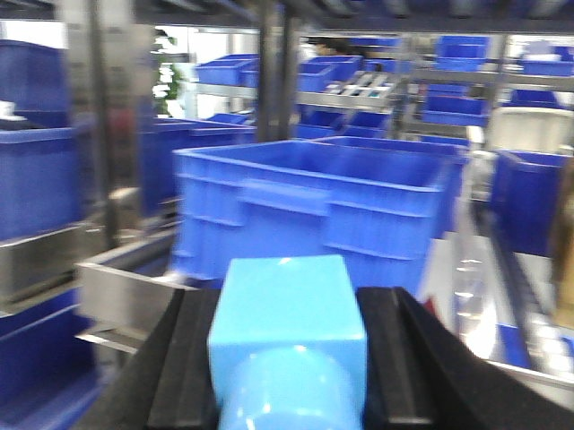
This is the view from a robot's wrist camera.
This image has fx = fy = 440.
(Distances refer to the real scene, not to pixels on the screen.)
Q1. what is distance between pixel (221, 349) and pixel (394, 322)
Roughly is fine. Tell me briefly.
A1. Around 0.04 meters.

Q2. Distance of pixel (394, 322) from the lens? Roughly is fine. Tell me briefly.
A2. I'd say 0.10 meters.

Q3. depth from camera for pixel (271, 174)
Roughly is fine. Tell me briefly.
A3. That's 0.54 meters.

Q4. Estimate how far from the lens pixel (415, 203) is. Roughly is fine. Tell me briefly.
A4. Somewhere near 0.48 meters.

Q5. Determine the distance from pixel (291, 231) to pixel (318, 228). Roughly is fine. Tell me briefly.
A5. 0.04 meters or so.

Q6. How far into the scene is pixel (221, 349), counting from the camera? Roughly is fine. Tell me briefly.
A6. About 0.09 meters.

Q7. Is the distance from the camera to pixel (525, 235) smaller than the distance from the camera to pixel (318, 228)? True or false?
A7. false

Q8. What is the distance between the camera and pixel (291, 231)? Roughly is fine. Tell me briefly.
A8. Maybe 0.54 meters.

